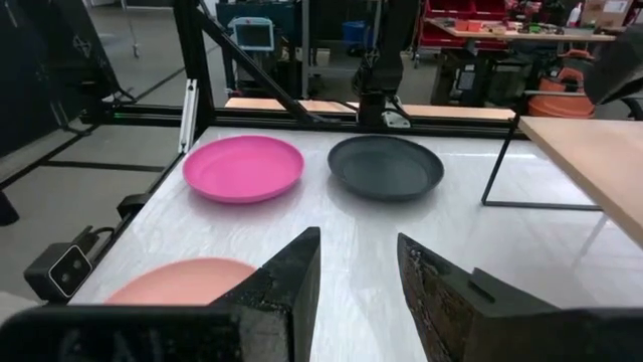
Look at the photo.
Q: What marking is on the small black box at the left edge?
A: It has a light outline of a rounded square on its face.
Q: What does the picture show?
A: A robot gripper's view of a white work surface with three round plates or shallow dishes, in a cluttered workshop.
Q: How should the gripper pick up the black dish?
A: Grip it by its raised rim and keep it level while lifting.
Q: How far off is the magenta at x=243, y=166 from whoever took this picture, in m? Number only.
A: 0.54
